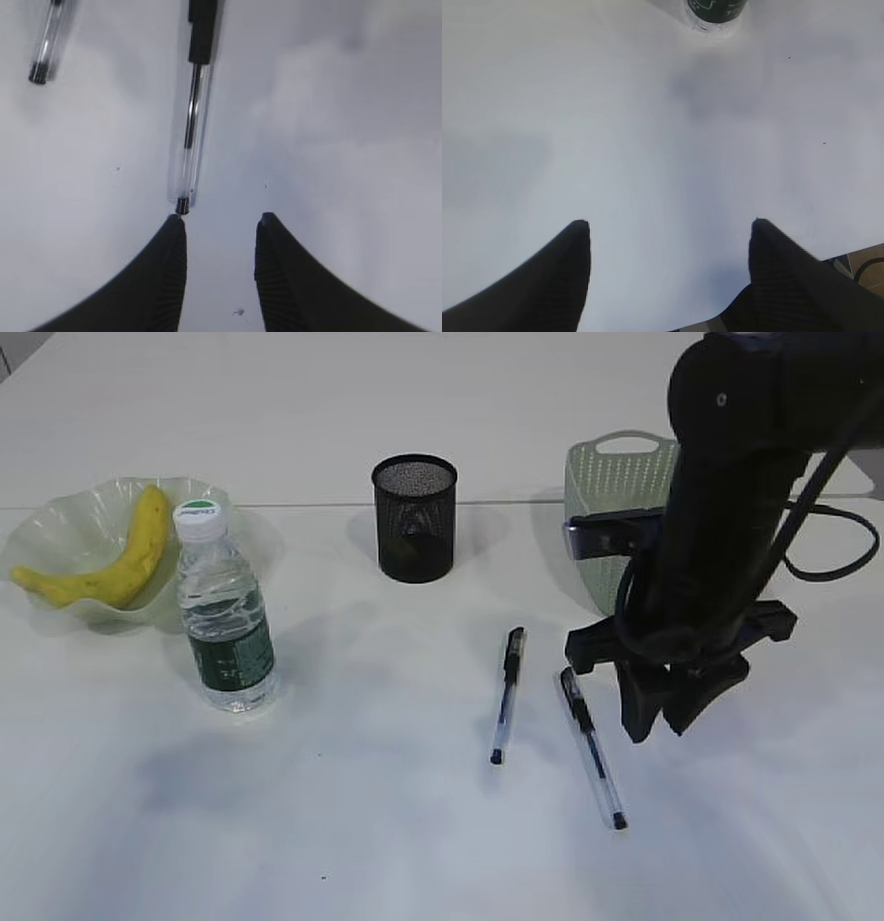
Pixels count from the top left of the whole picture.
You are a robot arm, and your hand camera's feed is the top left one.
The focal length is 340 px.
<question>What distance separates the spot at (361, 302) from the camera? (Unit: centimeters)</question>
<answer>6.9 centimeters.</answer>
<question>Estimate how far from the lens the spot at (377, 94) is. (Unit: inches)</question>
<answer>6.6 inches.</answer>
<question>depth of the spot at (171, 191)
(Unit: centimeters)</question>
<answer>19.4 centimeters.</answer>
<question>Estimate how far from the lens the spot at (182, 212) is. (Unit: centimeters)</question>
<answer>19.3 centimeters.</answer>
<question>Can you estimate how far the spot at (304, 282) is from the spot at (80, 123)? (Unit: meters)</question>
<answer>0.148 meters.</answer>
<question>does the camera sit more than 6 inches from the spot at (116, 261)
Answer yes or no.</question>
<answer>Yes.</answer>
